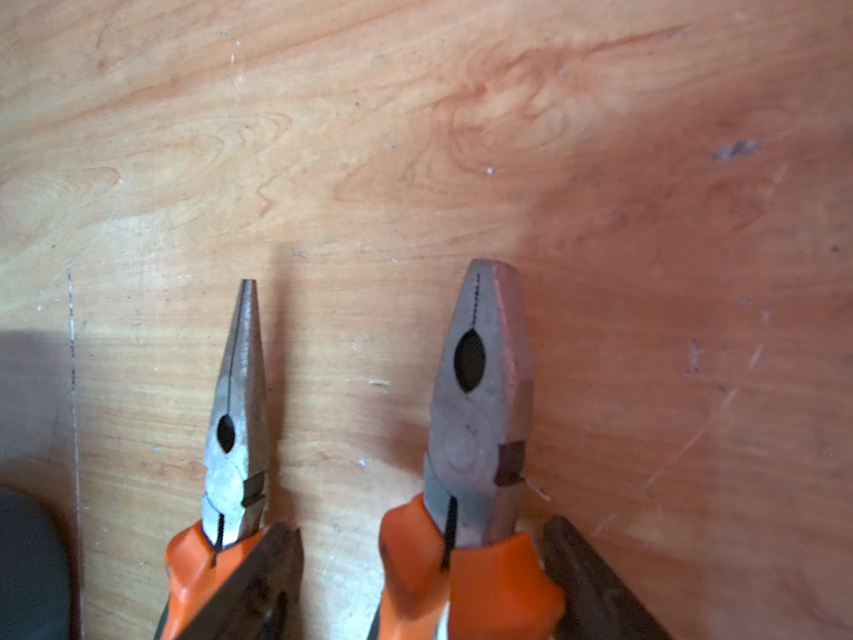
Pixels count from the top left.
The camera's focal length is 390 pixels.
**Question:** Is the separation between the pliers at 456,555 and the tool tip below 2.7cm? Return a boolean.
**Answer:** True

